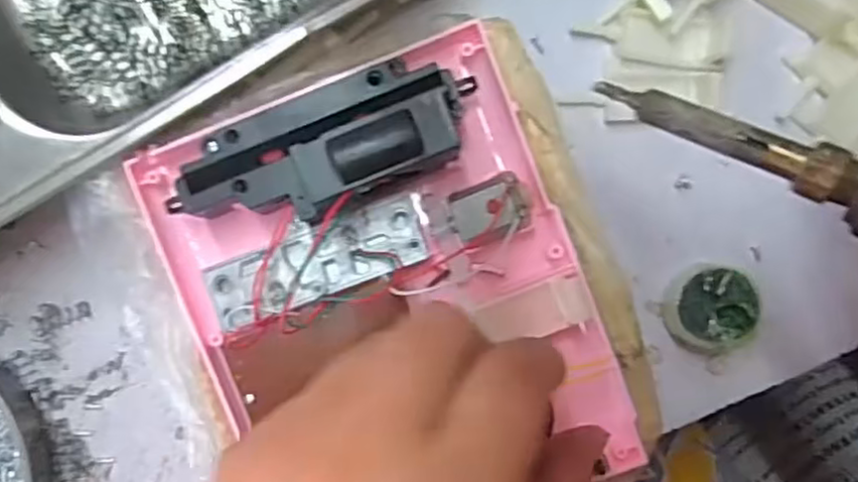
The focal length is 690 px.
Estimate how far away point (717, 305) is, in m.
0.26
